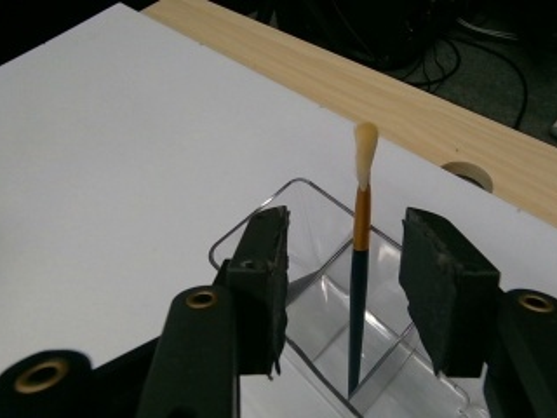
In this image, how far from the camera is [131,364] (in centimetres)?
6.4

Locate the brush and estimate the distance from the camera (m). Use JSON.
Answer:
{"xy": [359, 288], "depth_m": 0.173}

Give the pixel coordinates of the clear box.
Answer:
(305, 204)

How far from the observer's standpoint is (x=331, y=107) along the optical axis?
40.0 cm

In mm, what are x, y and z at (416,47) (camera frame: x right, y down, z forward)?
(523, -607, 1384)

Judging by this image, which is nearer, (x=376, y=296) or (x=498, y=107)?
(x=376, y=296)

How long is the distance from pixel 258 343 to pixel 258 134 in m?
0.305

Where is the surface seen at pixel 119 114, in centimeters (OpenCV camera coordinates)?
(-17.1, -10.3, 42.3)

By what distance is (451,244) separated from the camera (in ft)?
0.250

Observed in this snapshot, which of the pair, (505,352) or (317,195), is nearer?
(505,352)

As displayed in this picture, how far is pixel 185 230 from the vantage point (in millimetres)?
313

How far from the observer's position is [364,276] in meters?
0.171

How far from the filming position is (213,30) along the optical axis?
537 millimetres

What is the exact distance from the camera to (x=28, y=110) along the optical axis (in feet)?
1.508

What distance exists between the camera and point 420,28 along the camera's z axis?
4.457ft

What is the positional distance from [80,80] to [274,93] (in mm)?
252

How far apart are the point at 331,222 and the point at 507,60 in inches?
59.33

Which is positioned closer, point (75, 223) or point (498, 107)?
point (75, 223)
